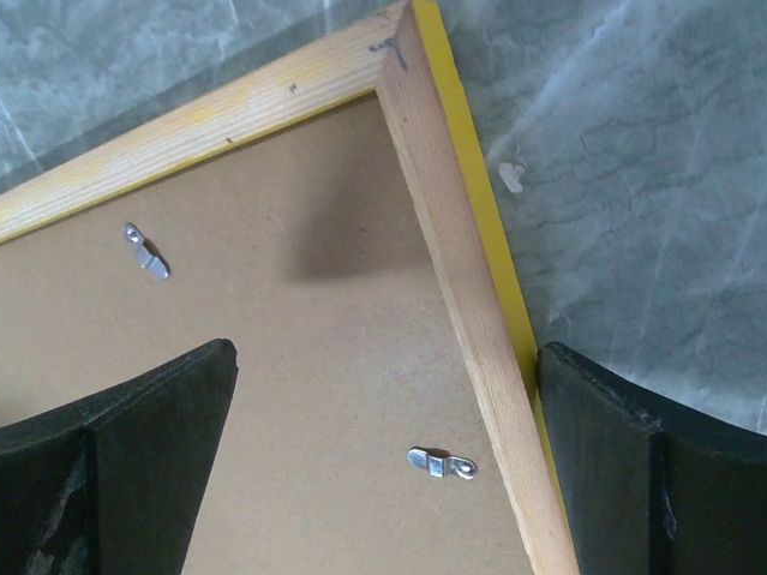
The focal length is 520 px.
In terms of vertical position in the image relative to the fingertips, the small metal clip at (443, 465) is further down.
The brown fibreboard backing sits 0.054 meters from the gripper's fingertips.
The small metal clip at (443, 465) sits 0.055 meters from the gripper's fingertips.
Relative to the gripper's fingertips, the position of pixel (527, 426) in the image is lower.
